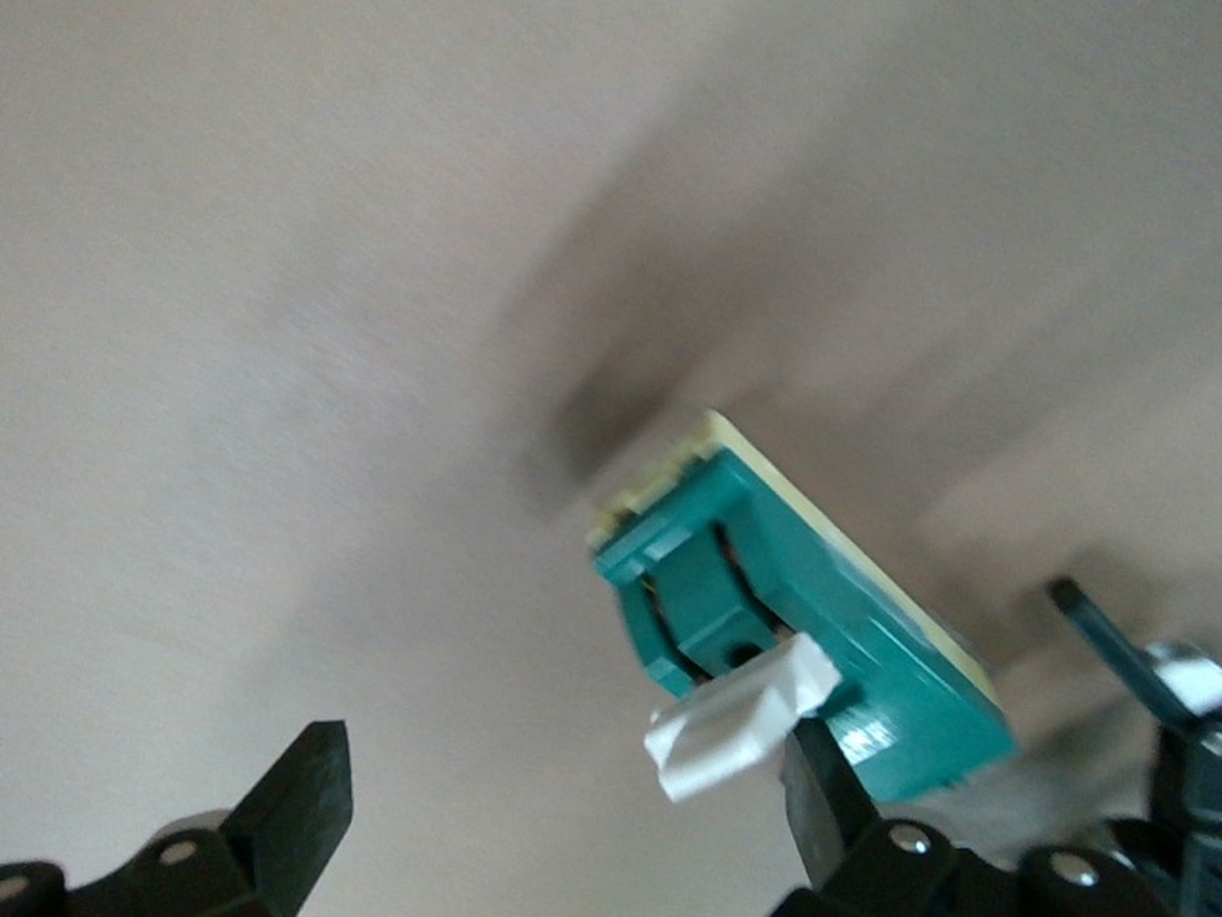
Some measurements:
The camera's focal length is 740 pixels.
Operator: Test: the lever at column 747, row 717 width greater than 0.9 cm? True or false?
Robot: True
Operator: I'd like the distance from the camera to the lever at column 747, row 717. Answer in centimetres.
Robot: 14.2 cm
